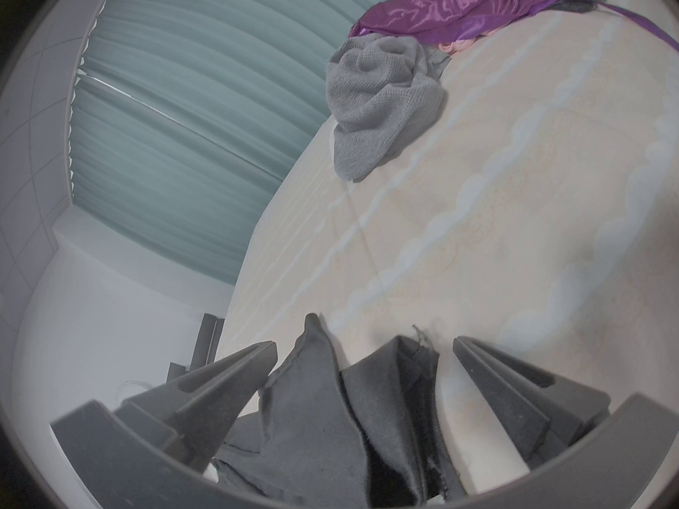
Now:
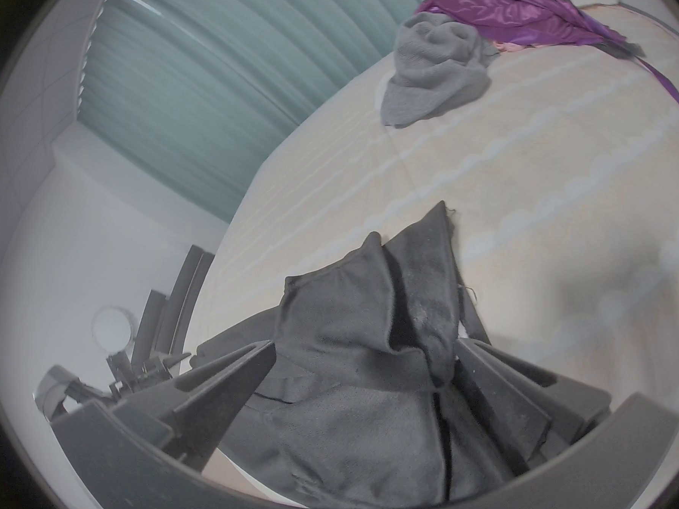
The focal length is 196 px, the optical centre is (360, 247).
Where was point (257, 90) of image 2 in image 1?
[236, 157]
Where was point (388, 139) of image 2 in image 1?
[347, 199]
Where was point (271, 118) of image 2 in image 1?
[255, 180]
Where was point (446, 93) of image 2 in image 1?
[395, 128]
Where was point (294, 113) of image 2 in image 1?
[277, 171]
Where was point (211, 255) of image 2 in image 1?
[222, 324]
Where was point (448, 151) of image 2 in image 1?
[410, 211]
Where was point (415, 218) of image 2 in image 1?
[379, 322]
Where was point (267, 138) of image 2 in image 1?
[256, 200]
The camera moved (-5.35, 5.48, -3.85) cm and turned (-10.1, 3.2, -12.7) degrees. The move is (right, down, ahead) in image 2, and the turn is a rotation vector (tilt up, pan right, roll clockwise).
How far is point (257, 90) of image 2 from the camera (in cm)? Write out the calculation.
Same point in image 1: (236, 157)
Lens distortion: too large to triangulate
Depth ≈ 105.3 cm
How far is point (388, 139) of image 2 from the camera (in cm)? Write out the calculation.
Same point in image 1: (347, 199)
Lens distortion: too large to triangulate
Depth ≈ 27.1 cm
